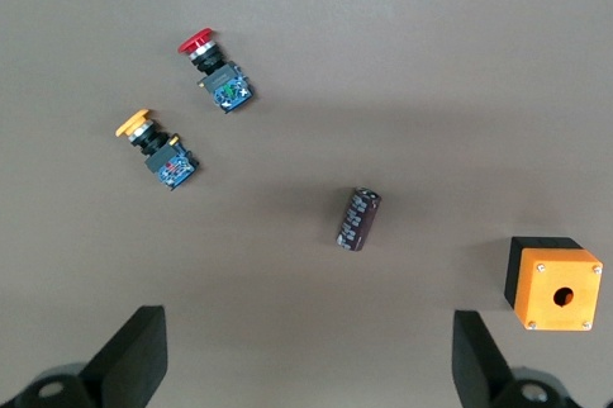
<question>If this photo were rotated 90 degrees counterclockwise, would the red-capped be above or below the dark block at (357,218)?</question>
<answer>below</answer>
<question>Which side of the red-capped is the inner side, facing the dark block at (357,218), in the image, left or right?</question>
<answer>right</answer>
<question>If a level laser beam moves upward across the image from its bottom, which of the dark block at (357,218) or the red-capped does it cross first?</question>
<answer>the dark block</answer>
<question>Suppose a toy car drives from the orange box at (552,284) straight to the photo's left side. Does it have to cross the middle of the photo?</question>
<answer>yes</answer>
